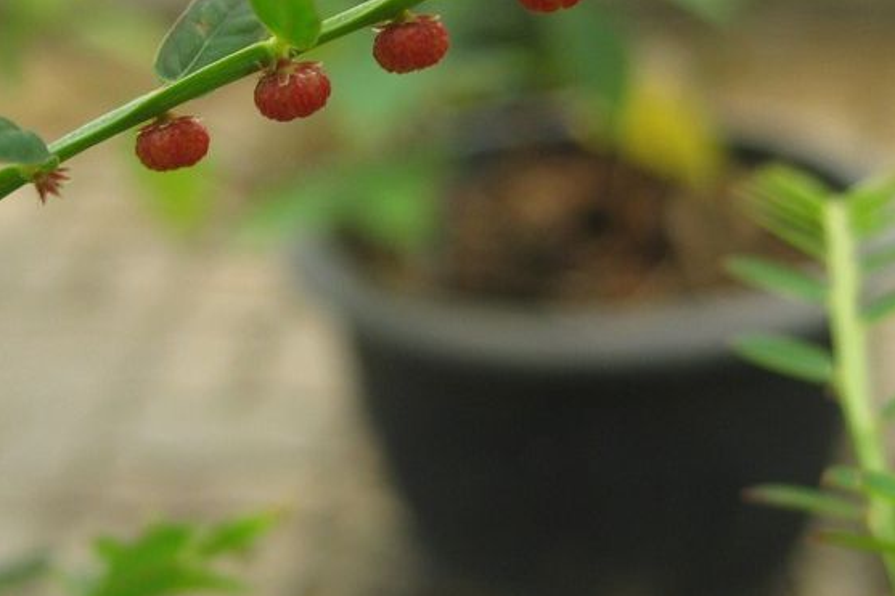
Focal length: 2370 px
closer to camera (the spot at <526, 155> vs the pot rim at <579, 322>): the pot rim at <579, 322>
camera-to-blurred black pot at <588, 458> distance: 1038 millimeters
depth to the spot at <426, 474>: 1094 millimeters
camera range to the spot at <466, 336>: 1034 millimeters
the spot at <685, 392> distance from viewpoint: 1008 millimeters
